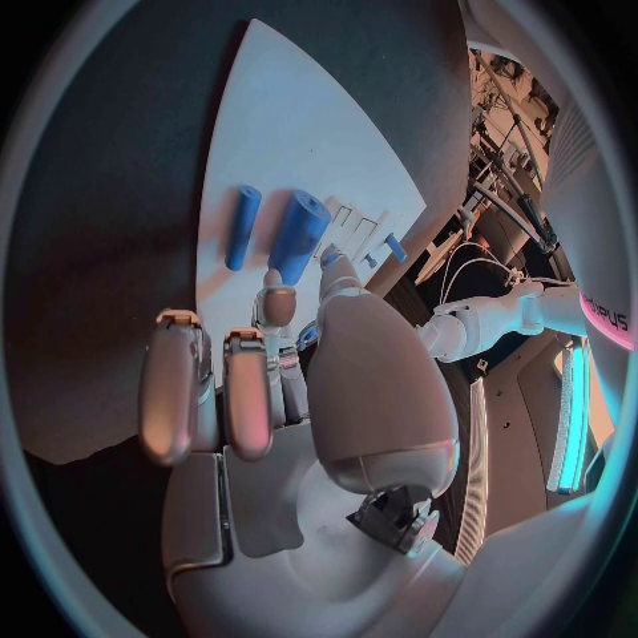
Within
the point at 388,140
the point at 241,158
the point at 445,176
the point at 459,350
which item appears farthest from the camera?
the point at 459,350

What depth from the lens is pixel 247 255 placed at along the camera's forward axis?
0.14 m

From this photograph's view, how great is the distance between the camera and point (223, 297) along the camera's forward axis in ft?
0.52

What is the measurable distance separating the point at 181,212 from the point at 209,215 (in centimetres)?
1.8

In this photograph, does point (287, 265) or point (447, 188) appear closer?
point (287, 265)

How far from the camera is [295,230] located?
0.393ft

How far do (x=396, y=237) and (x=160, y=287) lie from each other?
375 mm

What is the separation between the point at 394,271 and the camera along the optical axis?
0.56 meters

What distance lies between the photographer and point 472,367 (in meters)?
2.32

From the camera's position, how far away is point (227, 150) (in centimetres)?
7.5

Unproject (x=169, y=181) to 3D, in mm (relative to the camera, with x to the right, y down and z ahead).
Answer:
(-78, -59, 67)

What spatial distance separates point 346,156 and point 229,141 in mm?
95

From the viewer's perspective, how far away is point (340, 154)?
0.12 metres

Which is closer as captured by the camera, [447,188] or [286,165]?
[286,165]

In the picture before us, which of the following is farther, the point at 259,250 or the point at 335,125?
the point at 259,250

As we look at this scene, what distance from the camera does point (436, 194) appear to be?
11.83 inches

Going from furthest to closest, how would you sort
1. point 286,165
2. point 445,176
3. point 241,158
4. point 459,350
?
point 459,350 → point 445,176 → point 286,165 → point 241,158

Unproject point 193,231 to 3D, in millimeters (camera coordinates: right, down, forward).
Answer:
(-81, -46, 98)

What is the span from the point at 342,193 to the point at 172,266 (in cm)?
15.4

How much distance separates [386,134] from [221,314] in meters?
0.22

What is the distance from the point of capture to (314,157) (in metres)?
0.11

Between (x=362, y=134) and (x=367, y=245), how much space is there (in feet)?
0.50

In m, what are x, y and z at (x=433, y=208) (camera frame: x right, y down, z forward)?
(0.291, -0.215, 0.346)
